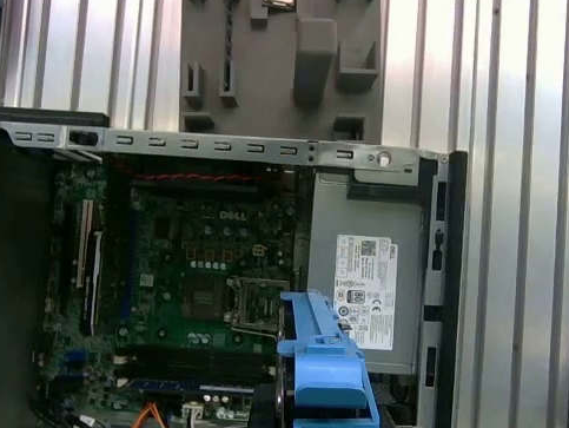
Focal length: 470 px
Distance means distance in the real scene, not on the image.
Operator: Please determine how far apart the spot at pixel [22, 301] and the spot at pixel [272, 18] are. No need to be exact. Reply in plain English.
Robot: The Euclidean distance from the spot at pixel [22, 301] to the spot at pixel [272, 18] measures 37 cm.
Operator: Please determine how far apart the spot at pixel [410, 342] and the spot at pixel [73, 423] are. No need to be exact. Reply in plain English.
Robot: The Euclidean distance from the spot at pixel [410, 342] to the spot at pixel [73, 423] measures 30 cm.
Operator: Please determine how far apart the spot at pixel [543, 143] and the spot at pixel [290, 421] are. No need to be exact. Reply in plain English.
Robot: The Euclidean distance from the spot at pixel [543, 143] to the spot at pixel [290, 421] measures 48 cm.
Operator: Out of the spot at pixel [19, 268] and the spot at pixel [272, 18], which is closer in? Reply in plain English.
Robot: Between the spot at pixel [19, 268] and the spot at pixel [272, 18], the lens is nearest to the spot at pixel [19, 268].
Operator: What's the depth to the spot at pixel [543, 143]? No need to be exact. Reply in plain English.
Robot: From where the picture was taken, the spot at pixel [543, 143] is about 49 cm away.
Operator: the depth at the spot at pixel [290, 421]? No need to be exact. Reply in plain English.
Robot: The range from the camera to the spot at pixel [290, 421] is 12 cm.
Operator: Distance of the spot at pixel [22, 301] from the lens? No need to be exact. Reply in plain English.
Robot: Looking through the camera, the spot at pixel [22, 301] is about 41 cm away.
